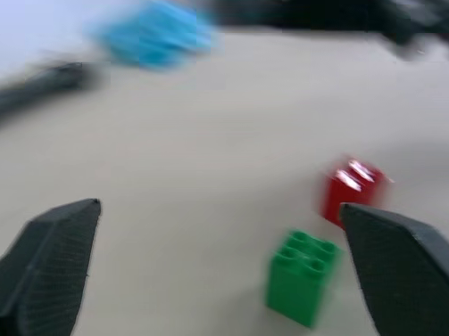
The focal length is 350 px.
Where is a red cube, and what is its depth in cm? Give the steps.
Pixel: (355, 183)
Edge pixels: (326, 181), (375, 205)
Span in pixels = √((375 − 326)² + (205 − 181)²) = 55 px
True span ≈ 4.0 cm
Distance = focal length × true span / span in pixels = 350 × 4.0 / 55 = 25.5 cm
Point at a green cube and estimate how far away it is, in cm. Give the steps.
Pixel: (302, 266)
Edge pixels: (284, 315), (313, 237)
Span in pixels = √((313 − 284)² + (315 − 237)²) = 83 px
True span ≈ 4.8 cm
Distance = focal length × true span / span in pixels = 350 × 4.8 / 83 = 20.2 cm
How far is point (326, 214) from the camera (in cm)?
27.1
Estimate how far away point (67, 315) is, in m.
0.076
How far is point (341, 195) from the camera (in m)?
0.257
